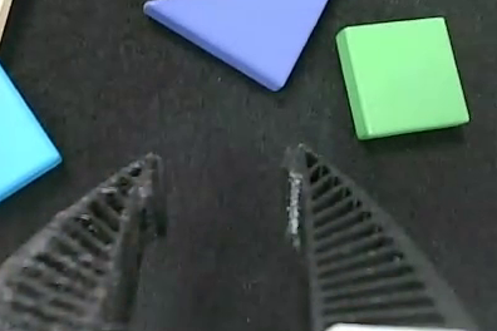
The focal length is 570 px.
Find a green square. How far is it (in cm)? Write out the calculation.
Position in the image: (399, 68)
Endpoints: (347, 87), (456, 65)
Size in pixels = sqrt((456 - 347)^2 + (87 - 65)^2) = 111 px
Actual size: about 3.7 cm
Depth = focal length * actual size / size in pixels = 570 * 3.7 / 111 = 19.0 cm
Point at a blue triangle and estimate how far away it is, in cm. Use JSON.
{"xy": [255, 25], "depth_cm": 17.3}
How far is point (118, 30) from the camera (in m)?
0.172
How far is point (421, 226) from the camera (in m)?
0.176
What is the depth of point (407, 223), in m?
0.175
